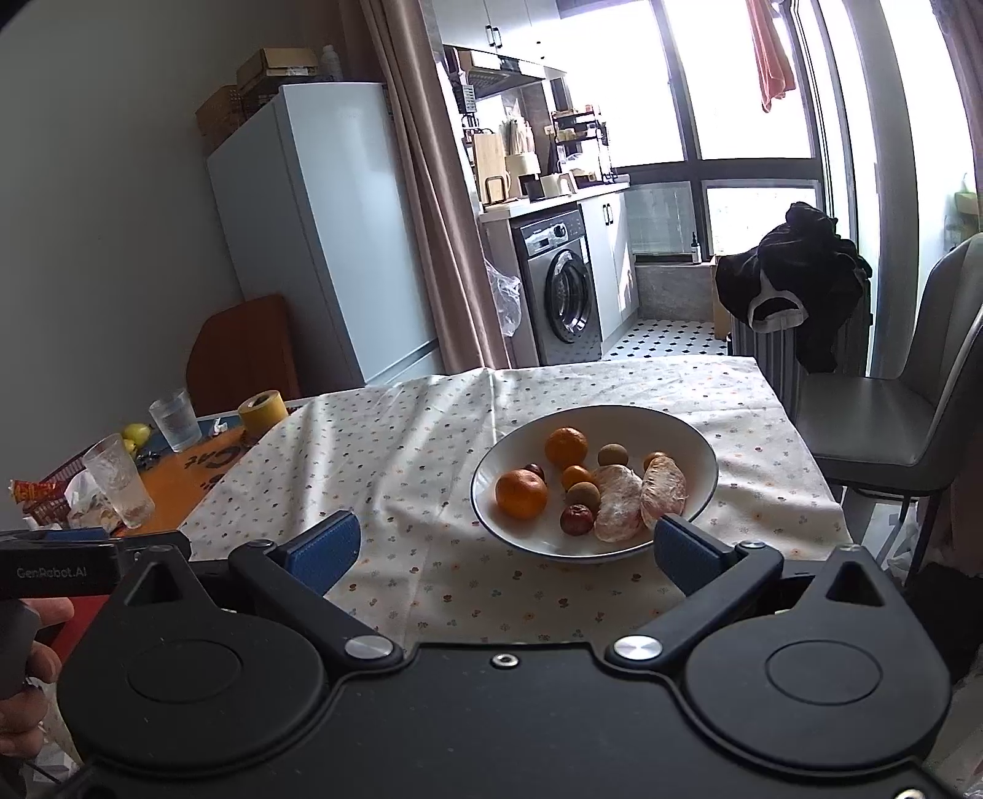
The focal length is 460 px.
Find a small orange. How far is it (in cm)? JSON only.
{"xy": [520, 492], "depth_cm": 36.7}
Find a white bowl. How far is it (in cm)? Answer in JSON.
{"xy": [643, 431], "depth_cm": 42.5}
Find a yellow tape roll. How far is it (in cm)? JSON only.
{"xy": [261, 412], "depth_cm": 66.1}
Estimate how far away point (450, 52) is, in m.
1.42
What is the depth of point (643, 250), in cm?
279.2
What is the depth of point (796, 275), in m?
0.98
